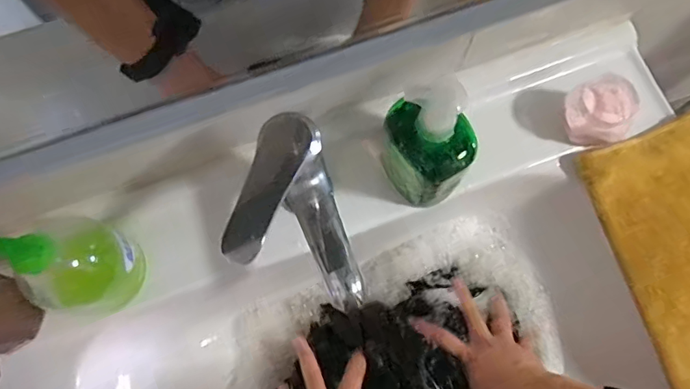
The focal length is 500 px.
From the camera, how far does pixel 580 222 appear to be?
0.56 meters

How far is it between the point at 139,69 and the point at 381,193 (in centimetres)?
27.4

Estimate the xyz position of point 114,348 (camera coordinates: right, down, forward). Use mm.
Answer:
(-240, 160, 518)

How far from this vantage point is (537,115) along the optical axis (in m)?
0.54

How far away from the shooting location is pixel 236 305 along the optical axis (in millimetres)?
593

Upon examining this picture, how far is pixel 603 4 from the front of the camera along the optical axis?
55.7 cm

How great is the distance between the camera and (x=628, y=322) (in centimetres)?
54.2

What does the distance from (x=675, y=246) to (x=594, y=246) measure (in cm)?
7.7

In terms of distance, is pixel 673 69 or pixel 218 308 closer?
pixel 218 308

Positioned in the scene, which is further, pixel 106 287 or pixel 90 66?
pixel 90 66

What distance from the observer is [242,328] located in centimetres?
59.0

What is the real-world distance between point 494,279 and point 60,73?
22.13 inches

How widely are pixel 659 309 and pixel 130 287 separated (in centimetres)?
50.9

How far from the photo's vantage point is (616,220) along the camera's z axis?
0.51 m

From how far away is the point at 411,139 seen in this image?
0.42m

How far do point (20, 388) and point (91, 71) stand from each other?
35.5 centimetres

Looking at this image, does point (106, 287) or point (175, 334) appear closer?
point (106, 287)

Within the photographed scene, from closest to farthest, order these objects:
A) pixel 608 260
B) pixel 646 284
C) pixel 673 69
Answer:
pixel 646 284
pixel 608 260
pixel 673 69

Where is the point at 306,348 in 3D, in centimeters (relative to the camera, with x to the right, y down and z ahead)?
(-4.1, 16.6, 53.8)

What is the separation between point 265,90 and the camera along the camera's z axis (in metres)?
0.53

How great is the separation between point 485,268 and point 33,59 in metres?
0.57

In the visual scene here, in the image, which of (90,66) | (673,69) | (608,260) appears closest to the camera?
(608,260)

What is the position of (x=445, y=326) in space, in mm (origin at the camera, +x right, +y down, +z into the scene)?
(109, 142, 539)
